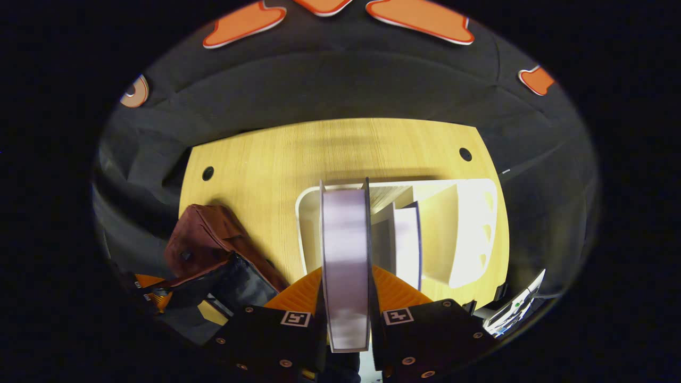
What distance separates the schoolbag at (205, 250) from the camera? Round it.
about 28 cm
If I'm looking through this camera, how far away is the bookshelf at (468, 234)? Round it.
about 22 cm
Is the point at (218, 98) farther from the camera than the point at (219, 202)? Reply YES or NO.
NO
